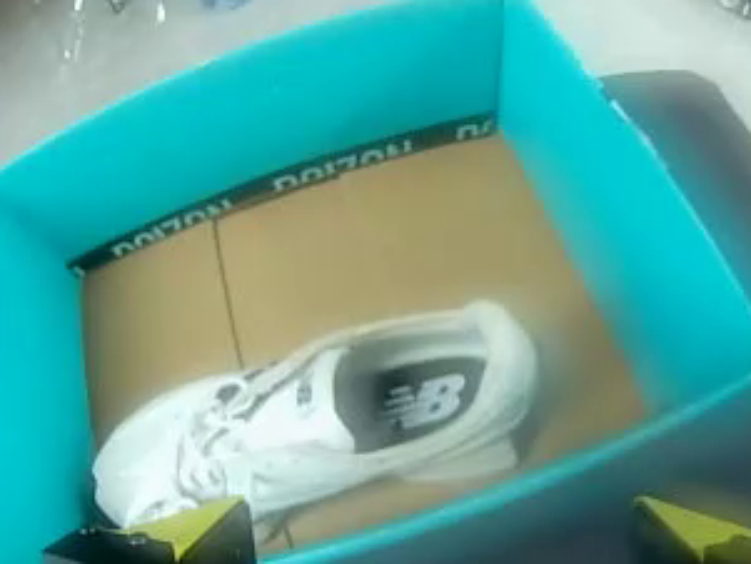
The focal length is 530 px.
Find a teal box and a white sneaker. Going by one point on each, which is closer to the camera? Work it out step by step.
Teal box: pixel (333, 86), depth ≈ 33.1 cm
White sneaker: pixel (417, 398), depth ≈ 29.4 cm
Depths: 29.4 < 33.1
Answer: white sneaker
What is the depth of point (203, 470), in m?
0.249
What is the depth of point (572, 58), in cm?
26.9
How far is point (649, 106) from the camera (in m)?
0.453
